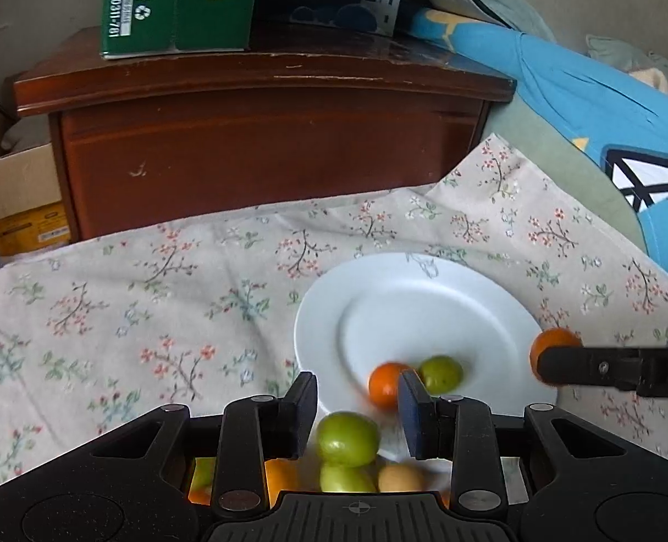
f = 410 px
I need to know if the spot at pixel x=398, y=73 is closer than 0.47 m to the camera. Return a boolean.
true
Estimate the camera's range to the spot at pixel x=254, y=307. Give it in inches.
The camera is 12.3 in from the spot at pixel x=254, y=307.
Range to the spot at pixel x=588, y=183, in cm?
About 35.0 cm from the camera.
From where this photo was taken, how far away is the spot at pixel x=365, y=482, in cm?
19.7 cm from the camera.
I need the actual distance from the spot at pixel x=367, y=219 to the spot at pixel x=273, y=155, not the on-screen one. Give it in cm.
Straight line: 12.1 cm.
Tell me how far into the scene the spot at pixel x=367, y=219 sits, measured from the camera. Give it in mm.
It's roughly 425 mm from the lens.
